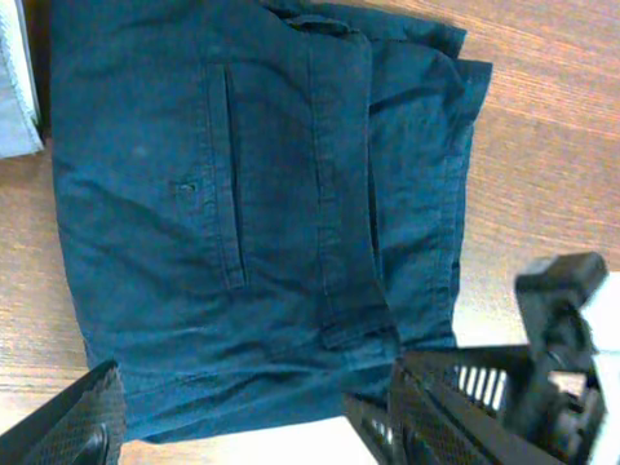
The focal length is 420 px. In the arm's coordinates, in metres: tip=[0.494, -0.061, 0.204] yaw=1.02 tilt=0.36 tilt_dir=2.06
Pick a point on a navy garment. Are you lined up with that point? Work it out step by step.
Navy garment: at (234, 194)
Spot straight below the gripper: (207, 246)
Gap right in the picture: about 0.019 m
Gap up in the picture: about 0.033 m
Picture right, in the arm's axes = (cos(yaw), sin(yaw)) = (cos(1.02), sin(1.02)) = (0.523, 0.852)
Picture up, in the arm's axes = (-sin(yaw), cos(yaw)) = (-0.852, 0.523)
Move = gap right * picture right + gap up * picture up = 0.019 * (0.523, 0.852) + 0.033 * (-0.852, 0.523) = (-0.018, 0.033) m
New position = tip + move = (0.494, -0.061) + (-0.018, 0.033) = (0.476, -0.028) m
Length of the move = sqrt((-0.018)^2 + 0.033^2) = 0.038 m
Lined up (within 0.02 m)? 0.038 >= 0.02, so no
